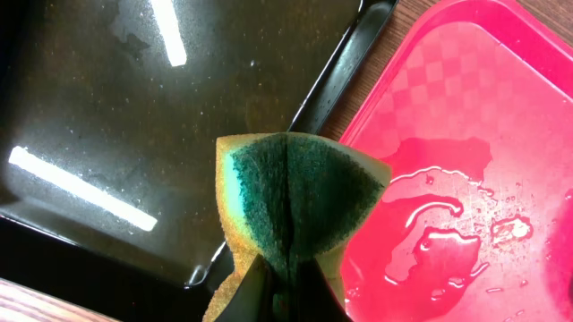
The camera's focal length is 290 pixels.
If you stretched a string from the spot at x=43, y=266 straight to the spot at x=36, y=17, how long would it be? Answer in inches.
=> 6.1 in
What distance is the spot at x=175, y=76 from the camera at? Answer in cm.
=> 18.5 cm
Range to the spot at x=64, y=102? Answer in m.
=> 0.183 m
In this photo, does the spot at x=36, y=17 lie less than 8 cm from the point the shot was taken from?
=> Nope
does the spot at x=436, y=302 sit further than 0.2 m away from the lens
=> Yep
